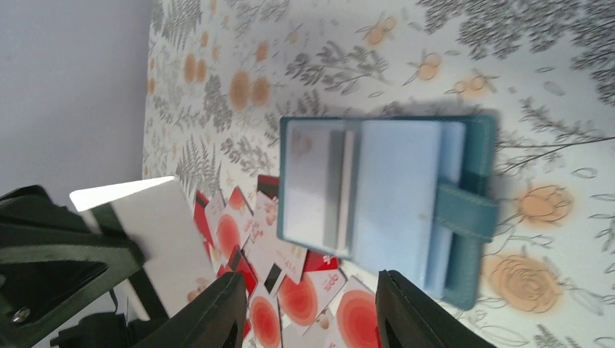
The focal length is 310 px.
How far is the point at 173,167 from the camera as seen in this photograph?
492mm

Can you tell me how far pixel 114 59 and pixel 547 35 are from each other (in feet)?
2.201

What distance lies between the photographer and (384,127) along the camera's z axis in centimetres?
18.6

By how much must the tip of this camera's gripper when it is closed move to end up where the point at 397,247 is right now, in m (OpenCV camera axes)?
(0.049, 0.007, 0.085)

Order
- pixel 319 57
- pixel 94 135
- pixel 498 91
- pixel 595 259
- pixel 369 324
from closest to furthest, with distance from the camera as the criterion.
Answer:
pixel 595 259
pixel 498 91
pixel 369 324
pixel 319 57
pixel 94 135

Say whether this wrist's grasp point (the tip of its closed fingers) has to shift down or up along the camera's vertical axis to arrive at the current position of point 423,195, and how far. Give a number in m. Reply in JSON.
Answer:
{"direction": "up", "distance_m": 0.024}

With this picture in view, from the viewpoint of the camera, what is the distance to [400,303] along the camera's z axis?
0.073 m

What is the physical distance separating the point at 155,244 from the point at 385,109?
156 millimetres

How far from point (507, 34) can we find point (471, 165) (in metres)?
0.065

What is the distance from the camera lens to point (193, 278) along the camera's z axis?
0.169 metres

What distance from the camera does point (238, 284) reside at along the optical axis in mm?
88

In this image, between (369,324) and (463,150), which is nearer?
(463,150)

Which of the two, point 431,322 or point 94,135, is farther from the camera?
point 94,135

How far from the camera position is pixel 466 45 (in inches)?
6.41

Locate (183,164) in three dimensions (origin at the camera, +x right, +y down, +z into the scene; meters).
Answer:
(-0.188, -0.018, 0.463)

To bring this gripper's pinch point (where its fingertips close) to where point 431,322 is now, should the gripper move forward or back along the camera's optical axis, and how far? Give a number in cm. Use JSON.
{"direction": "back", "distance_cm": 3.4}

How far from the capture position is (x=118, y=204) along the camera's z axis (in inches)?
5.85

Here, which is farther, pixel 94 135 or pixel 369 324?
pixel 94 135

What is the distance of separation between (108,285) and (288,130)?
0.152 metres

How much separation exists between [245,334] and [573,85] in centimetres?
35.3

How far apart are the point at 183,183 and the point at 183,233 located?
0.325 meters

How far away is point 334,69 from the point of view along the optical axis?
0.761 ft

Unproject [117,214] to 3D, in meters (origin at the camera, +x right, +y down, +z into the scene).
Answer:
(-0.093, 0.019, 0.150)

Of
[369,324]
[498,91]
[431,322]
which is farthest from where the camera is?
[369,324]

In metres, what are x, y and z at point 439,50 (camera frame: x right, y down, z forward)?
(0.073, -0.071, 0.173)

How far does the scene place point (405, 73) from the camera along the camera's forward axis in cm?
18.9

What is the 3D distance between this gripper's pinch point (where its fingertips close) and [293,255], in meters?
0.181
